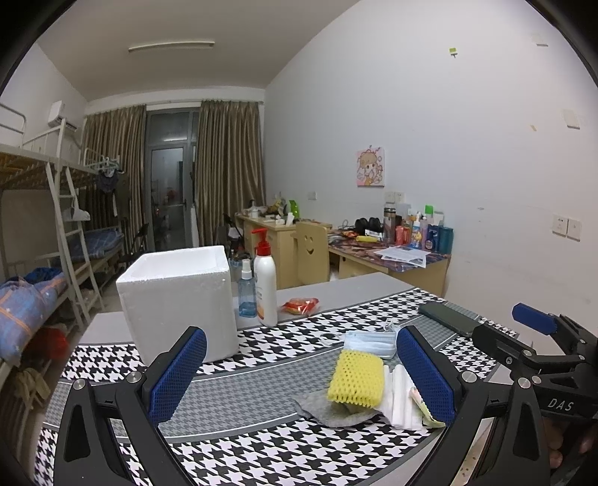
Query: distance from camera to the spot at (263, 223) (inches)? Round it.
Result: 87 in
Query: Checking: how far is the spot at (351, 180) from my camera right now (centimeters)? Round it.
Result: 181 cm
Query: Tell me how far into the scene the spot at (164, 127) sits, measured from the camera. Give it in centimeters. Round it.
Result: 288 cm
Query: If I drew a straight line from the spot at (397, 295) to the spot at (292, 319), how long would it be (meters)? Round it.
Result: 0.31 m
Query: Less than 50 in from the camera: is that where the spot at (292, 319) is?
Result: Yes
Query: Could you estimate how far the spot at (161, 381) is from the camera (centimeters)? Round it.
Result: 6 cm
